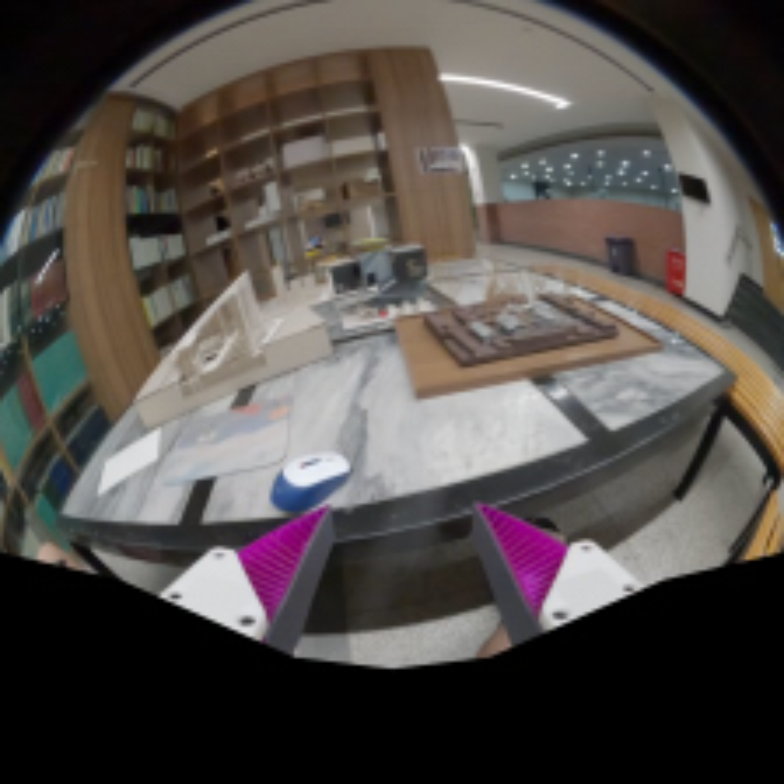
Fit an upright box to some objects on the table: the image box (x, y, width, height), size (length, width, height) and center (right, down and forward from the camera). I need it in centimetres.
blue and white computer mouse: [270, 452, 80, 59], [10.1, 4.8, 3.4], [-10.0, 11.4, 35.7] cm

